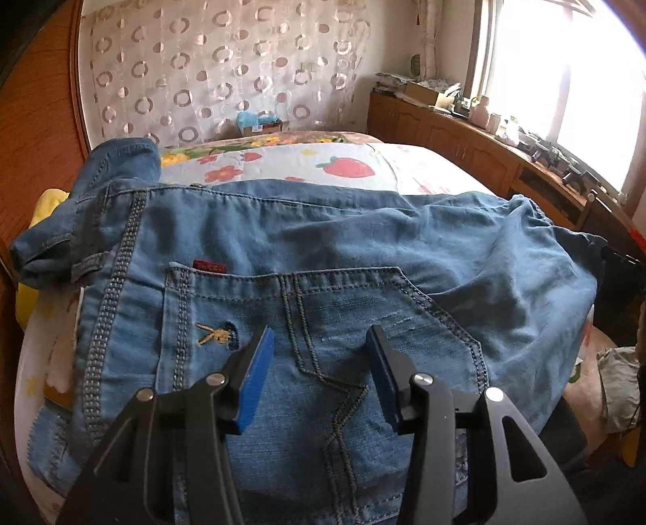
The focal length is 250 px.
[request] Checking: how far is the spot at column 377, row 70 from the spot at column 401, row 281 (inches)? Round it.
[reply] Best guess: 92 inches.
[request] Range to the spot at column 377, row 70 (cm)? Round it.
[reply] The depth is 163 centimeters.
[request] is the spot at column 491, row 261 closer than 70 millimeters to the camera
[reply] No.
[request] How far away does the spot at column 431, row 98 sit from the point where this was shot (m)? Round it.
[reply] Roughly 1.32 meters from the viewpoint.
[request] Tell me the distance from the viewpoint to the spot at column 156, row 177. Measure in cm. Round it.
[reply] It's about 27 centimeters away.
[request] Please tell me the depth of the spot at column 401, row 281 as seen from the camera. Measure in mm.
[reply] 145 millimeters.
